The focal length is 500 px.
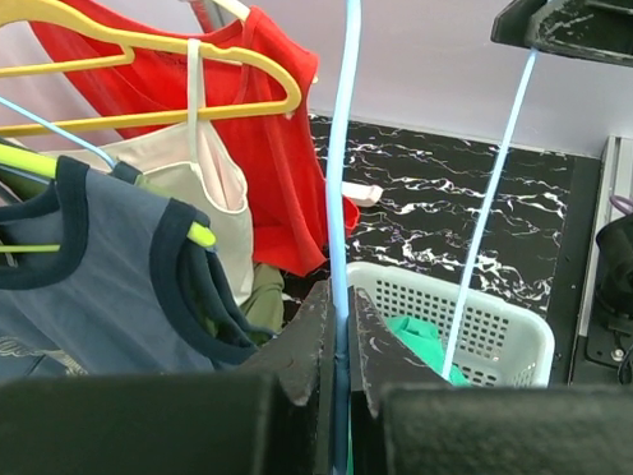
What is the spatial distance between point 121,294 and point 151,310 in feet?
0.08

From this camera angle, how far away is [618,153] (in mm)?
773

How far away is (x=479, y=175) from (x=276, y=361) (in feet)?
2.55

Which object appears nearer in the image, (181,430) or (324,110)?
(181,430)

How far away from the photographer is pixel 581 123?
0.80 meters

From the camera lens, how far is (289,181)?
54.8 centimetres

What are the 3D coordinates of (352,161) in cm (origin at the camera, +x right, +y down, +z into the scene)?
(6.5, -13.4, 87.5)

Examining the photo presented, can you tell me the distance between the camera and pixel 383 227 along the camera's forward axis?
77.5 cm

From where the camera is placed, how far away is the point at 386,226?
0.78 meters

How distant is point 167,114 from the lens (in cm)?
47.2

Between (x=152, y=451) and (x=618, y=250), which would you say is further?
(x=618, y=250)

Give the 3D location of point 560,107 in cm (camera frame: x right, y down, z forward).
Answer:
(40.7, -21.6, 79.6)

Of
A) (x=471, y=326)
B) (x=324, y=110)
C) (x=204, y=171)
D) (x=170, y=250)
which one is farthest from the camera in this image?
(x=324, y=110)

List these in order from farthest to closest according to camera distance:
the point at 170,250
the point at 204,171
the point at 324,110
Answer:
the point at 324,110
the point at 204,171
the point at 170,250

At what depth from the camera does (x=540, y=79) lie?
2.539ft

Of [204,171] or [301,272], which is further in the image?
[301,272]

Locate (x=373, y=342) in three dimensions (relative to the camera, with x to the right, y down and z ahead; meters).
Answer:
(0.011, 0.020, 0.095)

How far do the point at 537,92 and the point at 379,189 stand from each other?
31.0cm

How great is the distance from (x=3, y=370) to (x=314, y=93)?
70.4 cm

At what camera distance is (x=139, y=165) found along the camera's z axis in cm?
52.6

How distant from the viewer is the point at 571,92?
0.77 metres

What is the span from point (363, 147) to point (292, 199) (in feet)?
1.19

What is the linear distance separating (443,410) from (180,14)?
0.97 m
